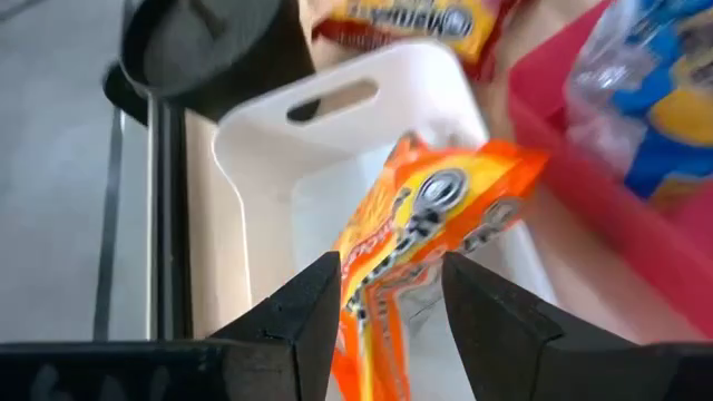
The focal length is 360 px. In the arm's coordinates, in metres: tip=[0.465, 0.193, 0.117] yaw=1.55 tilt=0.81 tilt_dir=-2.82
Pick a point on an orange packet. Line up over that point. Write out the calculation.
Orange packet: at (418, 241)
Where the gripper would land: (415, 285)
Offset right in the picture ≈ 0.005 m
Offset up in the picture ≈ 0.012 m
Picture right, in the arm's axes = (cos(yaw), sin(yaw)) = (cos(1.55), sin(1.55)) = (0.021, 1.000)
Picture up, in the arm's axes = (-sin(yaw), cos(yaw)) = (-1.000, 0.021)
Move = offset right × picture right + offset up × picture up = 0.005 × (0.021, 1.000) + 0.012 × (-1.000, 0.021) = (-0.012, 0.005) m
New position = tip + move = (0.465, 0.193) + (-0.012, 0.005) = (0.453, 0.198) m
Distance to move = √((-0.012)² + 0.005²) = 0.013 m
Lined up already (within 0.02 m)? 0.013 < 0.02, so yes
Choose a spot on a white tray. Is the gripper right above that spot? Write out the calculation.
White tray: at (273, 167)
Where the gripper would land: (415, 285)
Offset right in the picture ≈ -0.090 m
Offset up in the picture ≈ 0.083 m
Picture right, in the arm's axes = (cos(yaw), sin(yaw)) = (cos(1.55), sin(1.55)) = (0.021, 1.000)
Picture up, in the arm's axes = (-sin(yaw), cos(yaw)) = (-1.000, 0.021)
Move = offset right × picture right + offset up × picture up = -0.090 × (0.021, 1.000) + 0.083 × (-1.000, 0.021) = (-0.085, -0.088) m
New position = tip + move = (0.465, 0.193) + (-0.085, -0.088) = (0.380, 0.105) m
Distance to move = √((-0.085)² + (-0.088)²) = 0.122 m
Lined up (within 0.02 m)? 0.122 ≥ 0.02, so no
